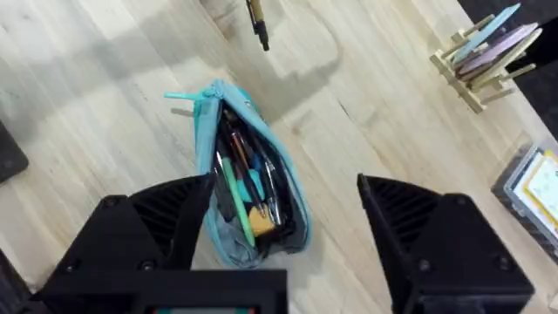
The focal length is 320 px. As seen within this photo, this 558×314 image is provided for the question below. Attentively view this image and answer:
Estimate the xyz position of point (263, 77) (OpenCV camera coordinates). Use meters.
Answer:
(-0.028, -0.109, 0.461)

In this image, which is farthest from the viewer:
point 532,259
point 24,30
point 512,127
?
point 512,127

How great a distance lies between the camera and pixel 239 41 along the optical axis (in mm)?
460

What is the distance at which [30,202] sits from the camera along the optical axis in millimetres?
367

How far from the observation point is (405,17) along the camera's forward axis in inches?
21.30

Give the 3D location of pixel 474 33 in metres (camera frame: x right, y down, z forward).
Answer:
(0.318, -0.197, 0.528)

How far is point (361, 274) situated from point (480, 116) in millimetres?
340

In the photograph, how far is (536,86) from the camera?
177.8cm

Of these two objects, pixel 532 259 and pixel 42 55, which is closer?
pixel 42 55

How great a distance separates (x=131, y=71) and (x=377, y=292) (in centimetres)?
45.1

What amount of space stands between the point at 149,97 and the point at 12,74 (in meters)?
0.156

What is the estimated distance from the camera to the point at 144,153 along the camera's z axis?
0.405 metres

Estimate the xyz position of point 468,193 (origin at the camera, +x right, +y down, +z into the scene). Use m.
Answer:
(0.298, 0.066, 0.512)

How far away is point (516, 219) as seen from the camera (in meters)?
0.526

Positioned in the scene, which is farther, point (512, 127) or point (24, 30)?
point (512, 127)

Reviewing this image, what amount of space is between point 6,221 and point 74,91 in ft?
0.550

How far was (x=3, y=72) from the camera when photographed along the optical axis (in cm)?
38.1

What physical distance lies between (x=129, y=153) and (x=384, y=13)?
1.474 ft

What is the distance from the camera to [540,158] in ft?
1.680

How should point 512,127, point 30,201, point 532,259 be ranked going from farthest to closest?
point 512,127 → point 532,259 → point 30,201

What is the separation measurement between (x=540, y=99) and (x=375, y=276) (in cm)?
191.0

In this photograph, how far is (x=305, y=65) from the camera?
1.574ft

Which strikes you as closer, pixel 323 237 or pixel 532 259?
pixel 323 237
